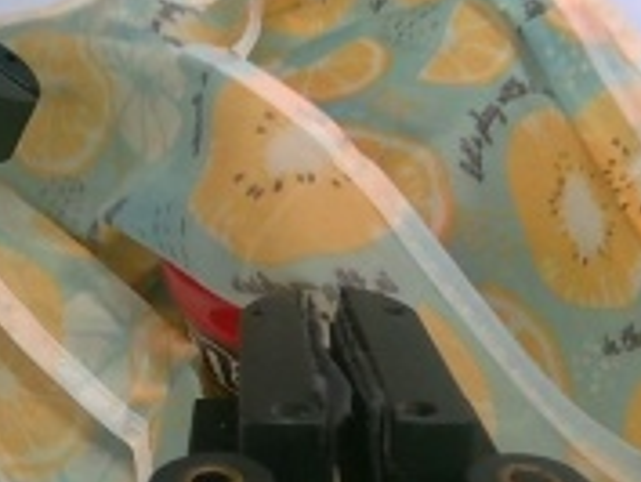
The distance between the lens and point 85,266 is 201 millimetres.
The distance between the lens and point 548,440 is 148 millimetres.
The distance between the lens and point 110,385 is 184 millimetres.
